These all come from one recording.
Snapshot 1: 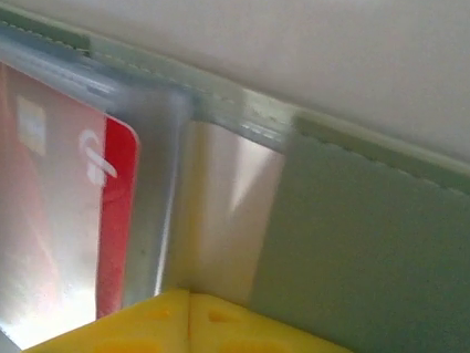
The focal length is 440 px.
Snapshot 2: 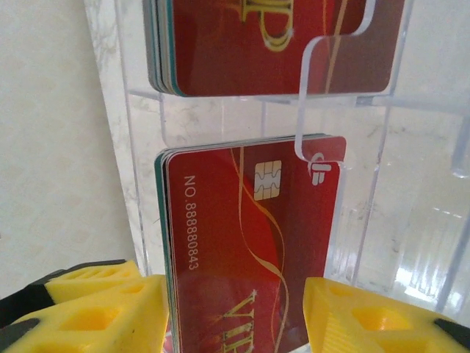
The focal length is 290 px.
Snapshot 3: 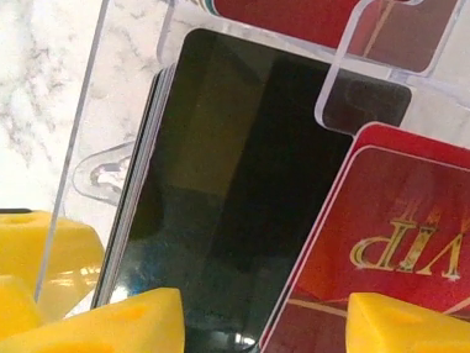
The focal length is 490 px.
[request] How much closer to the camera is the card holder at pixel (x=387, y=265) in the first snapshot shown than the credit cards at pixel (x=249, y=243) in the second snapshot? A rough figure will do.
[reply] 2 cm
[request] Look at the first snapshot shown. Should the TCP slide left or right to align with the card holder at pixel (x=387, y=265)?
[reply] Right
